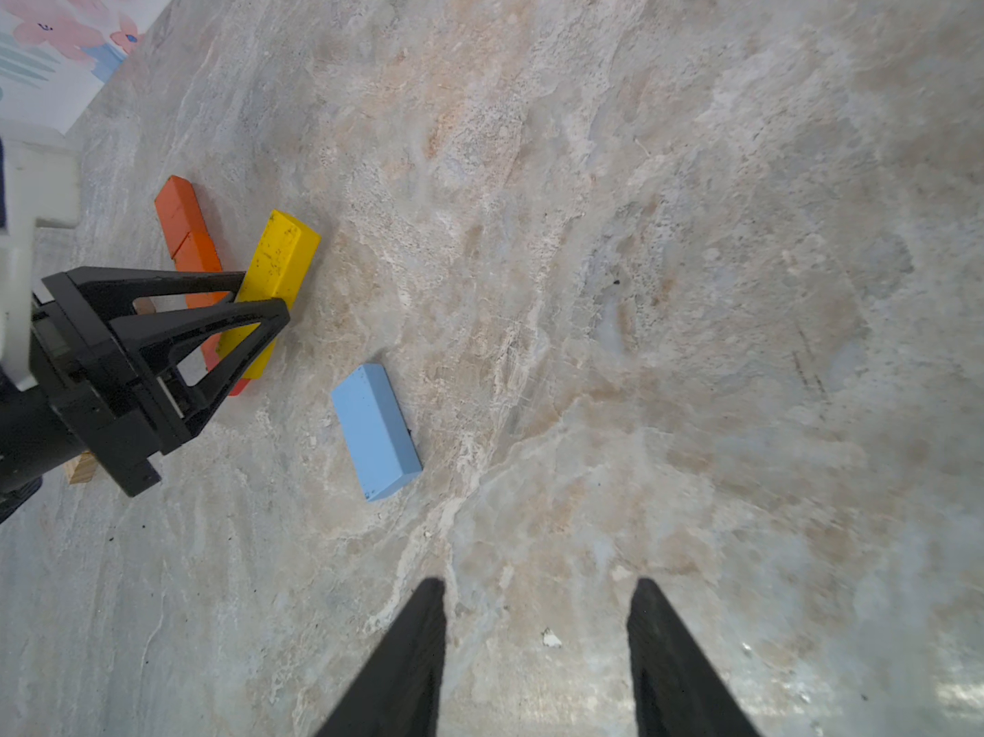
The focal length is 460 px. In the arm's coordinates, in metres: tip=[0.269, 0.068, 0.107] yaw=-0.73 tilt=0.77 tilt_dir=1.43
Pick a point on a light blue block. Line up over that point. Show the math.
Light blue block: at (377, 431)
Where the gripper would land: (662, 517)
Gap right in the picture ≈ -0.139 m
Gap up in the picture ≈ 0.028 m
Picture right, in the arm's axes = (cos(yaw), sin(yaw)) = (cos(-0.73), sin(-0.73)) = (0.745, -0.667)
Picture up, in the arm's axes = (-sin(yaw), cos(yaw)) = (0.667, 0.745)
Move = gap right * picture right + gap up * picture up = -0.139 * (0.745, -0.667) + 0.028 * (0.667, 0.745) = (-0.085, 0.114) m
New position = tip + move = (0.269, 0.068) + (-0.085, 0.114) = (0.184, 0.182) m
Length of the move = sqrt((-0.085)^2 + 0.114^2) = 0.142 m
Lined up before moving (within 0.02 m)? 0.142 >= 0.02, so no
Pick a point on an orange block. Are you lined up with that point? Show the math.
Orange block: at (186, 230)
Where the gripper would land: (662, 517)
Gap right in the picture ≈ -0.342 m
Gap up in the picture ≈ 0.160 m
Picture right, in the arm's axes = (cos(yaw), sin(yaw)) = (cos(-0.73), sin(-0.73)) = (0.745, -0.667)
Picture up, in the arm's axes = (-sin(yaw), cos(yaw)) = (0.667, 0.745)
Move = gap right * picture right + gap up * picture up = -0.342 * (0.745, -0.667) + 0.160 * (0.667, 0.745) = (-0.148, 0.347) m
New position = tip + move = (0.269, 0.068) + (-0.148, 0.347) = (0.121, 0.415) m
Length of the move = sqrt((-0.148)^2 + 0.347^2) = 0.377 m
Lined up (within 0.02 m)? 0.377 >= 0.02, so no
